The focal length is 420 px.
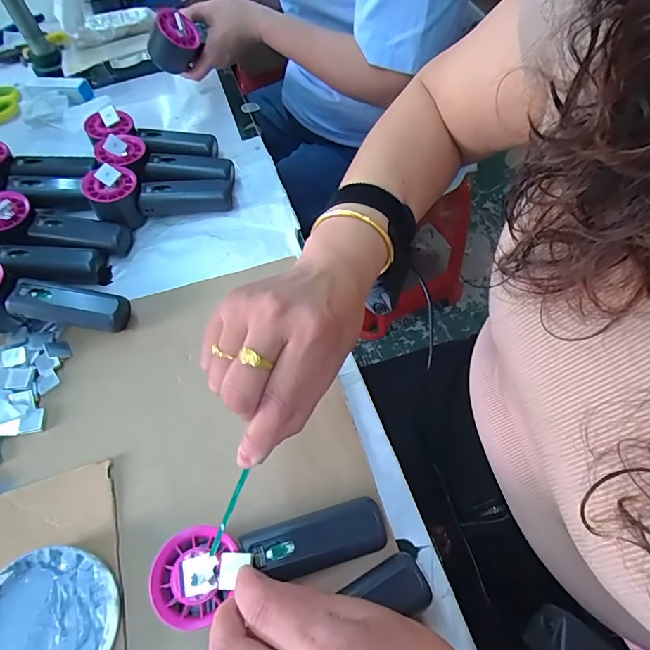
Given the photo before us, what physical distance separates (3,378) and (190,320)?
6.96 inches

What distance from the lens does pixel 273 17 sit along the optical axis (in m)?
0.568

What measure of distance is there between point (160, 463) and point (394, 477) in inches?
7.82

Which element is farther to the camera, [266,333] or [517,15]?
[517,15]

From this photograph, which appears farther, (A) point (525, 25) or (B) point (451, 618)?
(B) point (451, 618)

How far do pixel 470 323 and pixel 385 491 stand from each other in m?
0.992

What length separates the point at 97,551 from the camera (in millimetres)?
329

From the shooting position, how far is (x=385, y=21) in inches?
20.17

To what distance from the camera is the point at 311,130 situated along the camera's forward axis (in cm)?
77.4

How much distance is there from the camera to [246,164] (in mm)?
555

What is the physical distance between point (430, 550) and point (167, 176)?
473 mm

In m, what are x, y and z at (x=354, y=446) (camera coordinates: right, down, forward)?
(0.025, 0.102, 0.358)

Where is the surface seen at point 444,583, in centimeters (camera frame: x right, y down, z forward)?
(8.8, 18.9, 31.0)

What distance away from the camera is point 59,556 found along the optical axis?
0.315m

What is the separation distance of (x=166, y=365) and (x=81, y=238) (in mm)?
189

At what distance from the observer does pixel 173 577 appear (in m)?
0.272

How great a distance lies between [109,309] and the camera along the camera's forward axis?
0.409 m

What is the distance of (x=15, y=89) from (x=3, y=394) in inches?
22.02

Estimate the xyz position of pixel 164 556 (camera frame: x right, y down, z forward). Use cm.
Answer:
(-10.5, 15.2, 27.8)

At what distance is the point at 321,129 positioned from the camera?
75.5 cm

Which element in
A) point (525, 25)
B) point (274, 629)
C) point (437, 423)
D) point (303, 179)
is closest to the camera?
point (274, 629)

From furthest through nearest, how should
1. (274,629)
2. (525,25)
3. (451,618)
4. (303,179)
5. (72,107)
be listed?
(303,179)
(72,107)
(451,618)
(525,25)
(274,629)

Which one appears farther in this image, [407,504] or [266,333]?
[407,504]
